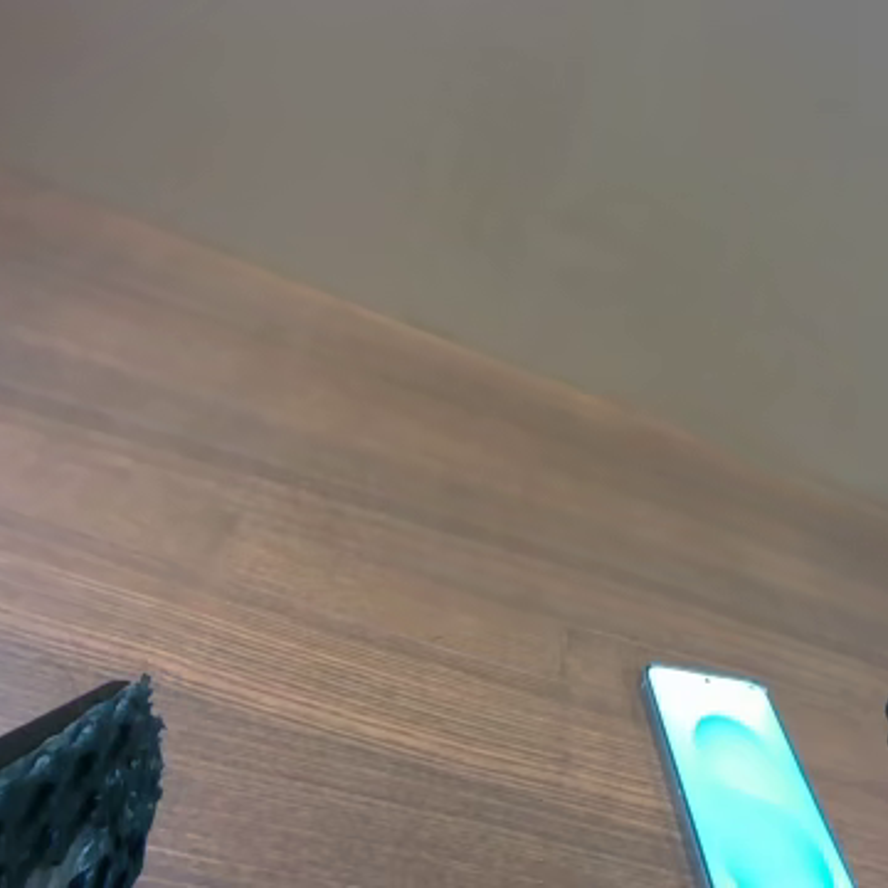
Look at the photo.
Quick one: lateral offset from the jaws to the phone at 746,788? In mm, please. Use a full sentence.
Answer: The sideways correction needed to align the end effector with the phone at 746,788 is 87 millimetres right.
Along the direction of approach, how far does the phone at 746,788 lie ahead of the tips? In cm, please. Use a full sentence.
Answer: In the pointing direction, the distance still to close between the jaws and the phone at 746,788 is 17.2 centimetres.
